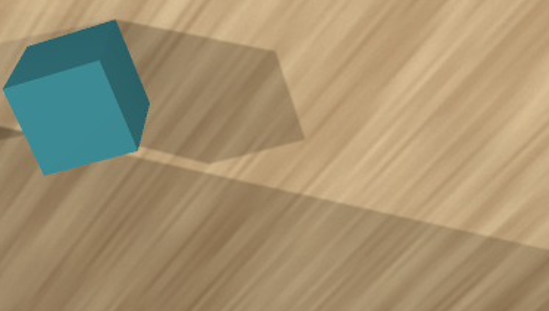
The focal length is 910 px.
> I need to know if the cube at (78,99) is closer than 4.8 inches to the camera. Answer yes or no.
No.
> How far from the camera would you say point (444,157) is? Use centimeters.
24.9
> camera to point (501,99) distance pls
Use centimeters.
24.0
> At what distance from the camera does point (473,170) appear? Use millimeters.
251
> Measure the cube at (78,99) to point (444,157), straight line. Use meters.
0.098
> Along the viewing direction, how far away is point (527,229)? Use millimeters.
260
